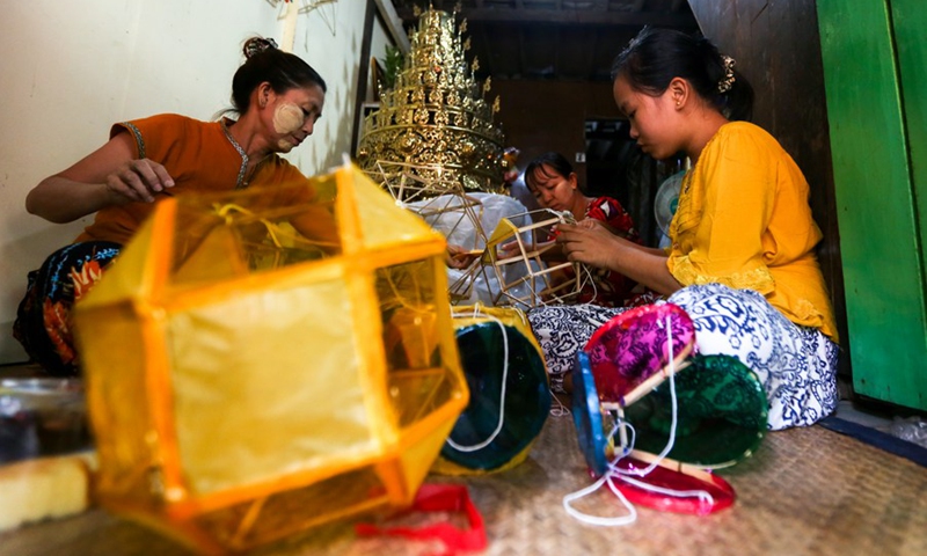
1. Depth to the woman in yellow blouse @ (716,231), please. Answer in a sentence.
Seen from the camera, the woman in yellow blouse @ (716,231) lies at a depth of 93.5 cm.
